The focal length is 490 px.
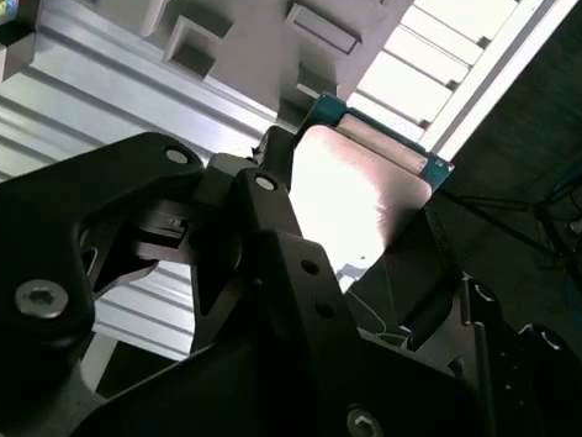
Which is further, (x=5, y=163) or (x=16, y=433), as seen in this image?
(x=5, y=163)

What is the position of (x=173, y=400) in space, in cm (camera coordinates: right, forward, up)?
(-1.6, 6.6, -2.4)

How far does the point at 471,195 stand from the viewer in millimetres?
1407

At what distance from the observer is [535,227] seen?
1419 mm

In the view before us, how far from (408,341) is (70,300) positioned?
9.0 centimetres

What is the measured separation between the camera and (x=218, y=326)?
98mm

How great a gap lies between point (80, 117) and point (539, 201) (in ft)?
4.082

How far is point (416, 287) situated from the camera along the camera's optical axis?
138 millimetres

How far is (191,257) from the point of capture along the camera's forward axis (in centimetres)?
11.3

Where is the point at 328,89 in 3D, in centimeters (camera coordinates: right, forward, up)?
(2.9, 37.6, 9.9)

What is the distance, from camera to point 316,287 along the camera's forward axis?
85 mm

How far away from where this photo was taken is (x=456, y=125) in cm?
41.2

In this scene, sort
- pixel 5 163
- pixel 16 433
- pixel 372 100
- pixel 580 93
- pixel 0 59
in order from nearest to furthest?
pixel 16 433 → pixel 0 59 → pixel 372 100 → pixel 5 163 → pixel 580 93

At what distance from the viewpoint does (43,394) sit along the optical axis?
2.57 inches

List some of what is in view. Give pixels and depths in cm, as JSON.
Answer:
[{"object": "cpu", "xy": [360, 185], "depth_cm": 14.5}]

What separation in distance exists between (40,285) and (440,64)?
0.377m

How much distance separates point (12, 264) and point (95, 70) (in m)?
0.387

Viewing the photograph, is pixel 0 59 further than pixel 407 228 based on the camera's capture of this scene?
Yes
